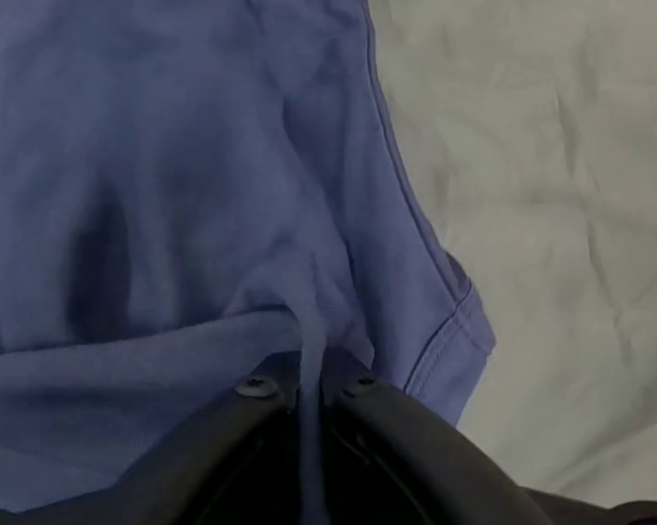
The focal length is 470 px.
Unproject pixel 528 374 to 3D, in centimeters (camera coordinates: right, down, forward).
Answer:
(6.1, 3.7, 13.6)

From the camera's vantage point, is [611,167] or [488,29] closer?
[611,167]

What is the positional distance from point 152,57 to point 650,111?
0.715 ft

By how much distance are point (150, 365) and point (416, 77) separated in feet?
0.472

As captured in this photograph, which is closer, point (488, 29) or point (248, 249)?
point (248, 249)

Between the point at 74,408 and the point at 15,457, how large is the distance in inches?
1.17

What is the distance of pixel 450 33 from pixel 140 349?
0.578ft

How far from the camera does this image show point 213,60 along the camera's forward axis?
0.513 feet

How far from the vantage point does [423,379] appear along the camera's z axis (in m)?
0.124

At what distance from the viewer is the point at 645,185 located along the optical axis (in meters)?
0.159

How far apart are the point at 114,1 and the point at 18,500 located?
7.53 inches

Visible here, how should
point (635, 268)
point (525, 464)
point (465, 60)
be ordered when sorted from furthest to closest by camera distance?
point (465, 60) → point (635, 268) → point (525, 464)

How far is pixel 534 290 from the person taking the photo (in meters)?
0.145

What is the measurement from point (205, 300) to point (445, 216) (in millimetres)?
82

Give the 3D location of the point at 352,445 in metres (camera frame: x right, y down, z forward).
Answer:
(0.005, 0.035, 0.086)

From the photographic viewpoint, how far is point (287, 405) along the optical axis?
92 mm

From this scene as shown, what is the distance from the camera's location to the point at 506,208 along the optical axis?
6.10 inches

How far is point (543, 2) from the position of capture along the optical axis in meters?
0.196

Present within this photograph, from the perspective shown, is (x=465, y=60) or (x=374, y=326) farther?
(x=465, y=60)

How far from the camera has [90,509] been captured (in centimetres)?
5.9

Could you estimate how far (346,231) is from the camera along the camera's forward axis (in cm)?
14.0

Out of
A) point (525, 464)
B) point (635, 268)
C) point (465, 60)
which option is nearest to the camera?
point (525, 464)

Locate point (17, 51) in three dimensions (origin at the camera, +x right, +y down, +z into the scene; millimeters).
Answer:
(-138, -85, 159)
